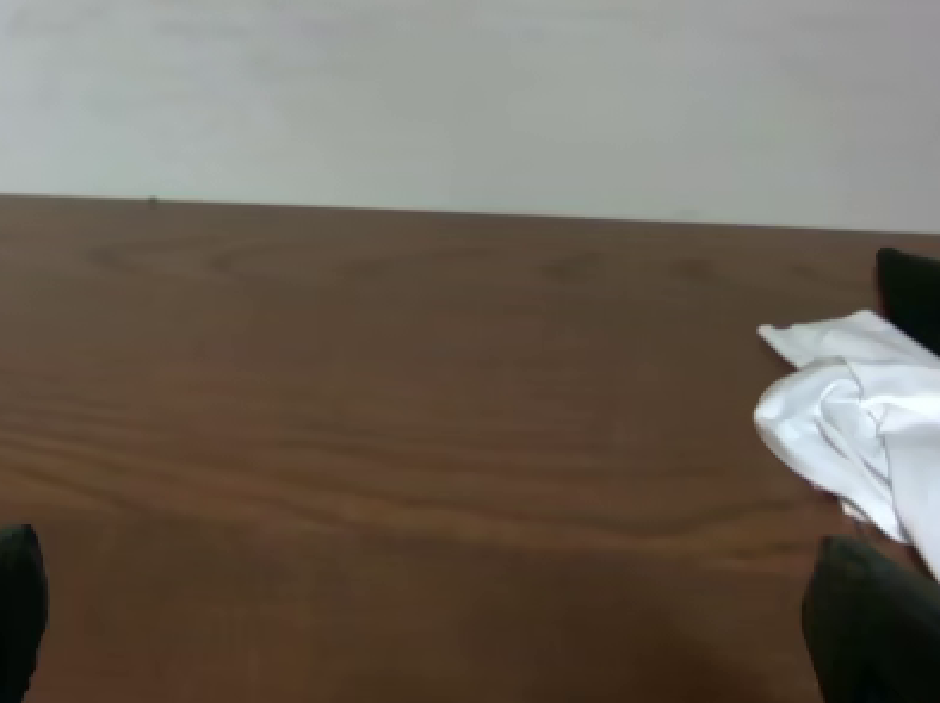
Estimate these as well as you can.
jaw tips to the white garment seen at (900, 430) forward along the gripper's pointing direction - 23 cm.
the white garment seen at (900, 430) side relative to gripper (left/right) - Right.
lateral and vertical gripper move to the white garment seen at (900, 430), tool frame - Right 22 cm / down 13 cm.
